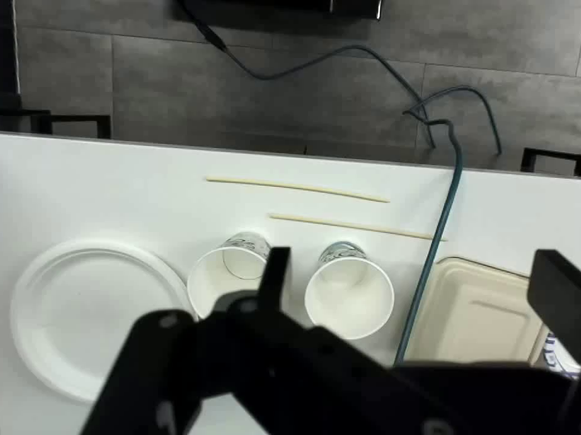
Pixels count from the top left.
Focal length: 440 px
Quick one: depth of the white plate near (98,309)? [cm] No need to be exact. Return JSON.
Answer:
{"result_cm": 58}
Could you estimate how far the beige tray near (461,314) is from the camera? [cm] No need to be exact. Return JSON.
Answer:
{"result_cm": 48}
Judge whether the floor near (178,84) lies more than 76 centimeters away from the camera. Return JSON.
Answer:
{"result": true}
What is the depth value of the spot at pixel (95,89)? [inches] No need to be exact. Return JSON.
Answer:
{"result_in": 56}
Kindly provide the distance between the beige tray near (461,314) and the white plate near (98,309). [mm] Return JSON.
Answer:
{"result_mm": 439}
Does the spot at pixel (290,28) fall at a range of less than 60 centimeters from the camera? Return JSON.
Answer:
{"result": false}
